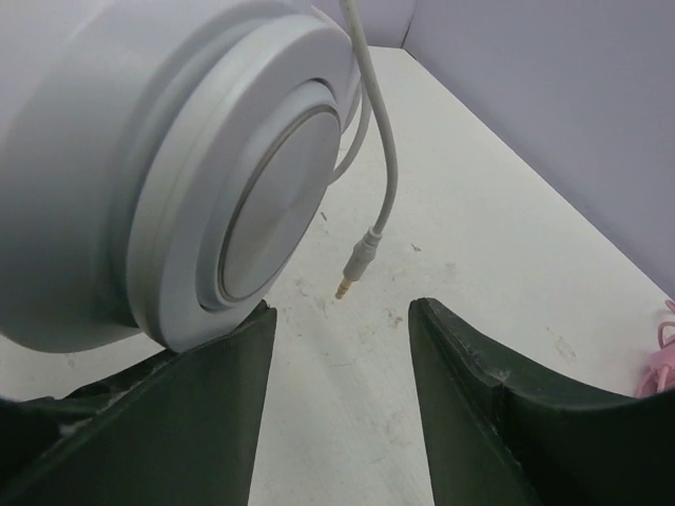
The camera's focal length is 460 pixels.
Which is the closer of the two, the spot at pixel (x=357, y=363) or the spot at pixel (x=441, y=42)?
Answer: The spot at pixel (x=357, y=363)
The spot at pixel (x=431, y=244) is how far from the spot at pixel (x=542, y=117) in centimeters?
Answer: 31.3 centimetres
distance from camera to the spot at pixel (x=542, y=117) in centimeters?
Answer: 62.1 centimetres
Compute the depth of the spot at pixel (x=431, y=244) in camera coordinates. Report lengths in centimeters.
Answer: 44.9 centimetres
what is distance between the spot at pixel (x=357, y=363) and the spot at pixel (x=441, y=42)
Report lengths in centimeters.
Answer: 63.7 centimetres
How far off is the spot at pixel (x=533, y=104) from whoever took this picture in centimeters?
Answer: 63.0 centimetres
What is the depth value of the spot at pixel (x=459, y=179) in centimeters?
Answer: 55.3 centimetres
